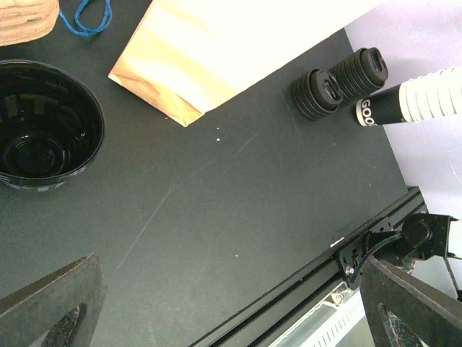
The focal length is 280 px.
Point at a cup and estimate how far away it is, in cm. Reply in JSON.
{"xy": [43, 126], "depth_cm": 26.5}
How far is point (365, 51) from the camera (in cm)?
54.5
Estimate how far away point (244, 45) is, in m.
0.249
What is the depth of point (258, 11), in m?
0.219
